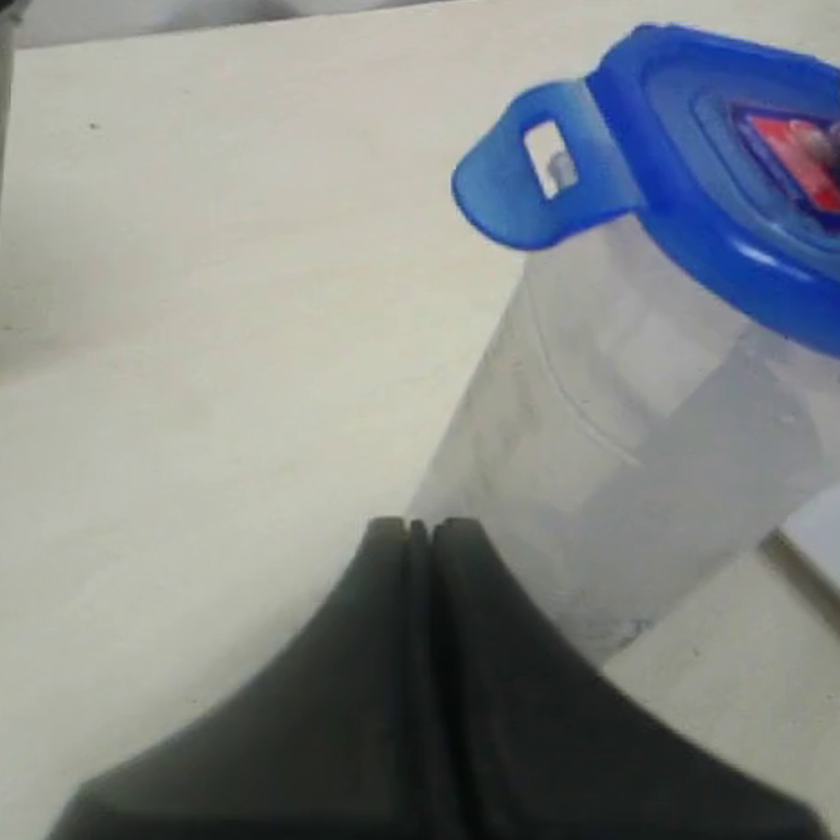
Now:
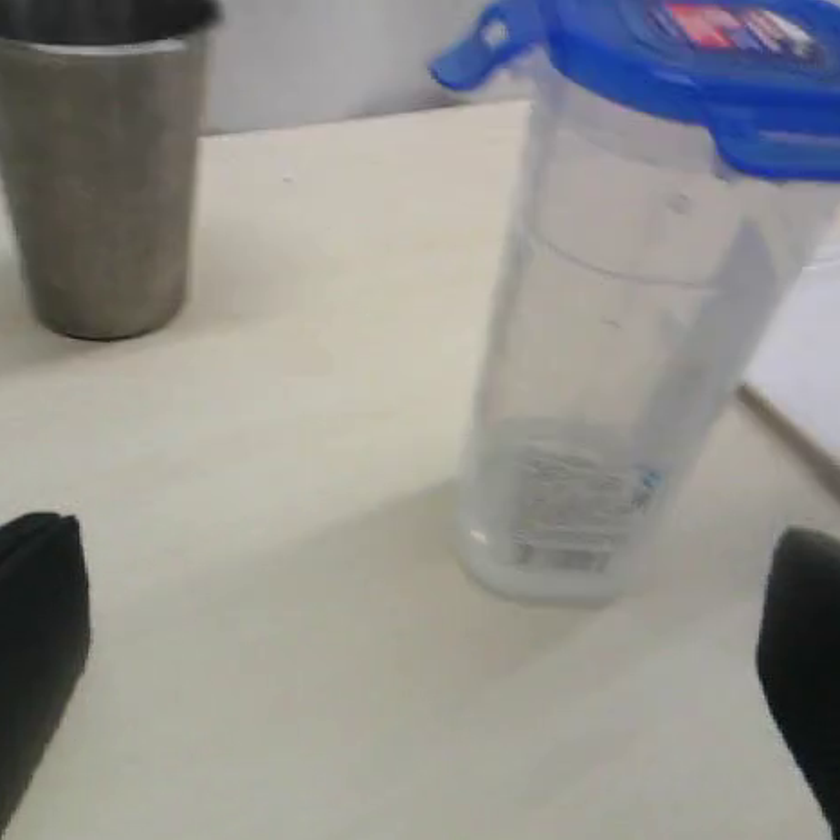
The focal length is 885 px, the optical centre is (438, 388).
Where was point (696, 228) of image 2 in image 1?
[792, 432]
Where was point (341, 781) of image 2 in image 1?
out of view
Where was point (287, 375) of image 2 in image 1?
[144, 431]
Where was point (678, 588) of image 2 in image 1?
[620, 670]
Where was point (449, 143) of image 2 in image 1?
[287, 73]
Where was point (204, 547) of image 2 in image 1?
[78, 710]
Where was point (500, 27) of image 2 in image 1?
[563, 168]
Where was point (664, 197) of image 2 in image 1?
[766, 405]
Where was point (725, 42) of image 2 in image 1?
out of view
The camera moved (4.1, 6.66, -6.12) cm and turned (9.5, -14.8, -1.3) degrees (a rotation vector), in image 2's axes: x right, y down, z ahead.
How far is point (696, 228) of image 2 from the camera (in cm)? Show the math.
Same point in image 1: (792, 432)
Lens distortion: small
Without the rotation = (792, 432) rotated by (-9.5, 14.8, 1.3) degrees = (1107, 614)
Disparity in x = 1107 − 696 = 411 px
Pixels from centre = 1107 − 438 = 669 px
Depth = (focal length × move right − pixels from centre × move ahead) / disparity = (885 × 4.1 − 669 × (-6.12)) / 411 = (3628.5 − (-4094.28)) / 411 = 7722.78 / 411 = 18.8 cm
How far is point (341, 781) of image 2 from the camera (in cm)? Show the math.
Same point in image 1: out of view, so can't triangulate
Estimated depth ≈ 23.5 cm
